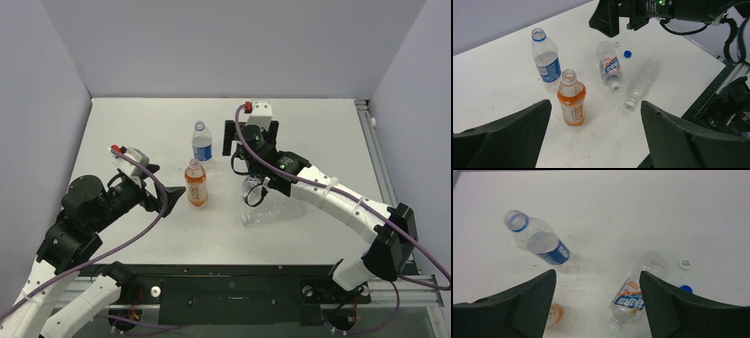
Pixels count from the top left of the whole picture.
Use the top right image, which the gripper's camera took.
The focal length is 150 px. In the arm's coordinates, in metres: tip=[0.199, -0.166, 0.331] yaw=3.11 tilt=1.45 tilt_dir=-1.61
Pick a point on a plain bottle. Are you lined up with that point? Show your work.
Plain bottle: pixel (644, 79)
Going straight down, the gripper lands at: (587, 153)
Error right in the picture ≈ 0.188 m
Error up in the picture ≈ 0.250 m
Picture right, in the arm's axes = (cos(yaw), sin(yaw)) = (cos(3.11), sin(3.11)) = (-1.000, 0.032)
Picture up, in the arm's axes = (-sin(yaw), cos(yaw)) = (-0.032, -1.000)
Move = error right × picture right + error up × picture up = 0.188 × (-1.000, 0.032) + 0.250 × (-0.032, -1.000) = (-0.196, -0.244) m
Goal = tip + move = (0.199, -0.166) + (-0.196, -0.244) = (0.003, -0.410) m
Distance to move = √((-0.196)² + (-0.244)²) = 0.313 m
Lined up (within 0.02 m)? 0.313 ≥ 0.02, so no
